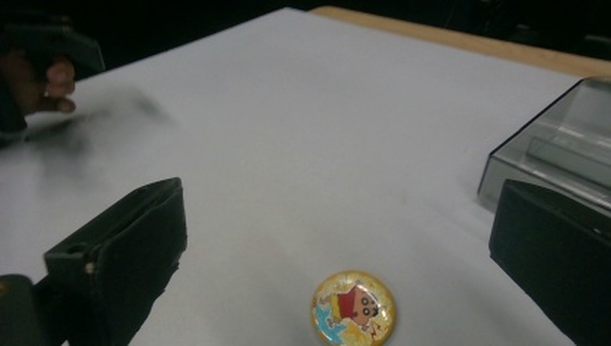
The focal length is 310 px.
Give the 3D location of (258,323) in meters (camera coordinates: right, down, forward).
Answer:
(-0.025, 0.082, 0.170)

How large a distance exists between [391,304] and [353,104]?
8.39 inches

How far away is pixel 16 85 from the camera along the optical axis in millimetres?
295

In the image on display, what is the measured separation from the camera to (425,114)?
0.296 m

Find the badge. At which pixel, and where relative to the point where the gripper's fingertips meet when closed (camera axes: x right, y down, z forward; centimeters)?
(353,307), offset (1.7, 6.5, 5.3)

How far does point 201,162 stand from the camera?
0.928ft

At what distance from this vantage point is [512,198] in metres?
0.079

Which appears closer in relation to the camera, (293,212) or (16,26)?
(293,212)

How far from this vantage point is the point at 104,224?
0.063 metres

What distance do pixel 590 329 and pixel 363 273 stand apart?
12.3 cm

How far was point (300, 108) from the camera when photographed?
331mm

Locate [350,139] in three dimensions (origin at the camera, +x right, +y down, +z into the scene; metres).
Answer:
(0.041, -0.030, 0.282)

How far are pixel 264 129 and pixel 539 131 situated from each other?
0.736 feet

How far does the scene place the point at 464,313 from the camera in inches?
6.34

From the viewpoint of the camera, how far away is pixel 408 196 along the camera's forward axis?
0.733 feet

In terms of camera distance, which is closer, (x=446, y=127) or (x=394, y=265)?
(x=394, y=265)

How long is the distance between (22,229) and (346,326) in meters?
0.262
